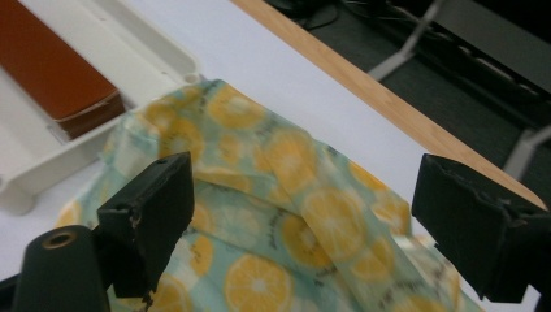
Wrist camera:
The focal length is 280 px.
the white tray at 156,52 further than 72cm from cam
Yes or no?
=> No.
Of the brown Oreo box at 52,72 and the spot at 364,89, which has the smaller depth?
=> The brown Oreo box at 52,72.
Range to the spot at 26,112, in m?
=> About 0.252m.
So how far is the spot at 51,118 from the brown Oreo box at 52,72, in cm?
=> About 4.4cm.
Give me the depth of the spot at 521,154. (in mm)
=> About 1345mm.
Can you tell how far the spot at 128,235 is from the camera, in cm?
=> About 6.2cm.
